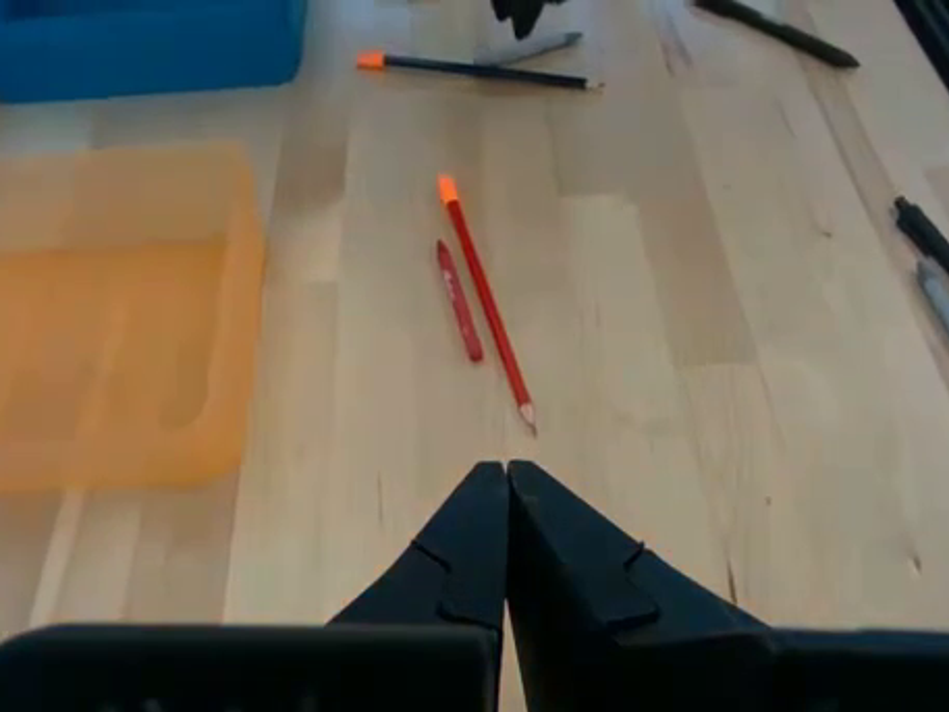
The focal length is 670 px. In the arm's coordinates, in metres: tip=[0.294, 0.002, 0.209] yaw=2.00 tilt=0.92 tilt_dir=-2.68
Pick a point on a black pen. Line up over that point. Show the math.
Black pen: pixel (912, 221)
Where the gripper would land: (495, 692)
Gap right in the picture: about 0.263 m
Gap up in the picture: about 0.255 m
Picture right, in the arm's axes = (cos(yaw), sin(yaw)) = (cos(2.00), sin(2.00)) = (-0.416, 0.909)
Picture up, in the arm's axes = (-sin(yaw), cos(yaw)) = (-0.909, -0.416)
Move = gap right * picture right + gap up * picture up = 0.263 * (-0.416, 0.909) + 0.255 * (-0.909, -0.416) = (-0.341, 0.133) m
Target = tip + move = (0.294, 0.002) + (-0.341, 0.133) = (-0.047, 0.135) m
Distance to move = sqrt((-0.341)^2 + 0.133^2) = 0.366 m
Lined up before moving (within 0.02 m)? 0.366 >= 0.02, so no
